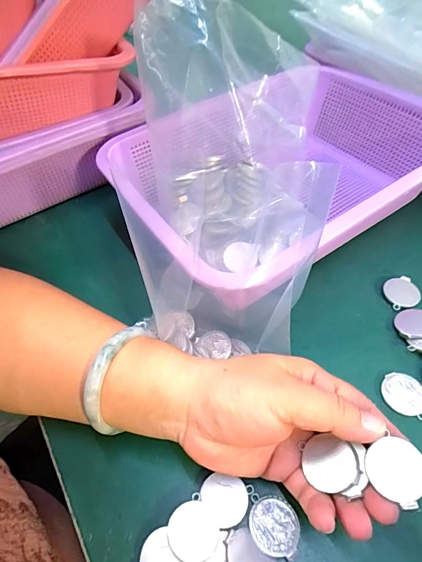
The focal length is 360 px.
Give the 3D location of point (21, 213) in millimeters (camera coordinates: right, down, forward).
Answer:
(-204, -74, 392)

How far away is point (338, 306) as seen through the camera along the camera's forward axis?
31.4cm

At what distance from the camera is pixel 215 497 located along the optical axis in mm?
227

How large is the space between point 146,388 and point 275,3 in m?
1.07

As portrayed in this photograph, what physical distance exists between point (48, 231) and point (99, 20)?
0.21m

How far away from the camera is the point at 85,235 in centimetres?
38.3

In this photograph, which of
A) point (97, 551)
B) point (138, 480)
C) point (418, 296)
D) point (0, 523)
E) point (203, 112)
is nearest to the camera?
point (0, 523)

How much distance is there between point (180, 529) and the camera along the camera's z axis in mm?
217

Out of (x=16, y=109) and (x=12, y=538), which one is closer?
(x=12, y=538)

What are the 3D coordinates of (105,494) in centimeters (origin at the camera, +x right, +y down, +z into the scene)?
(-6.7, 13.5, 23.7)

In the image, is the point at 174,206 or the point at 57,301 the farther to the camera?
the point at 174,206

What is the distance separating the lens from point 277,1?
0.92 metres

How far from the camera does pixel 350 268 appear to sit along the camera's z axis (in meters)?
0.34

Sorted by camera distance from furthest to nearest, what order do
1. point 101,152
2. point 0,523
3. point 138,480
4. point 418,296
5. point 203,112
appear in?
point 203,112 > point 101,152 > point 418,296 > point 138,480 > point 0,523

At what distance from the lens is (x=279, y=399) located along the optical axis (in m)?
0.19

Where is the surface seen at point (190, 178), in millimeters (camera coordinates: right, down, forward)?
(-20, -102, 356)

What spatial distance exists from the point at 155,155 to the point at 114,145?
0.04 m

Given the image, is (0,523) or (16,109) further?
(16,109)

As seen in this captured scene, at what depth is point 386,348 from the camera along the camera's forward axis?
0.29 meters

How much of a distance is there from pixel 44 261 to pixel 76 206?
0.09 metres

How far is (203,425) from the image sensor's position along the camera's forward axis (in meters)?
0.20

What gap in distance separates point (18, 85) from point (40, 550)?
1.077 ft

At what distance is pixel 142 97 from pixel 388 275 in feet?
1.01
